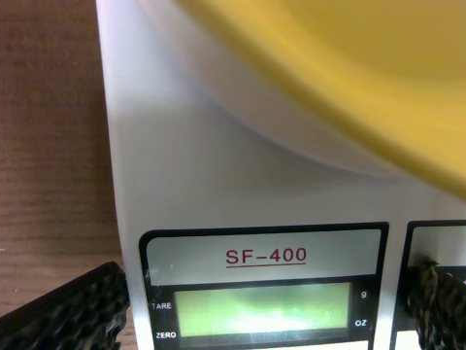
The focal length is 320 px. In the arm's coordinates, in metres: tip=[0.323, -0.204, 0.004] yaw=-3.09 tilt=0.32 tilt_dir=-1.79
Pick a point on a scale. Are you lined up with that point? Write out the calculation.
Scale: at (269, 238)
Going straight down, the gripper lands at: (272, 287)
Error right in the picture ≈ -0.002 m
Error up in the picture ≈ 0.018 m
Picture right, in the arm's axes = (cos(yaw), sin(yaw)) = (cos(-3.09), sin(-3.09)) = (-0.999, -0.052)
Picture up, in the arm's axes = (-sin(yaw), cos(yaw)) = (0.052, -0.999)
Move = error right × picture right + error up × picture up = -0.002 × (-0.999, -0.052) + 0.018 × (0.052, -0.999) = (0.003, -0.018) m
Goal = tip + move = (0.323, -0.204) + (0.003, -0.018) = (0.326, -0.222) m
Length of the move = √(0.003² + (-0.018)²) = 0.018 m
Lined up (within 0.02 m)? 0.018 < 0.02, so yes
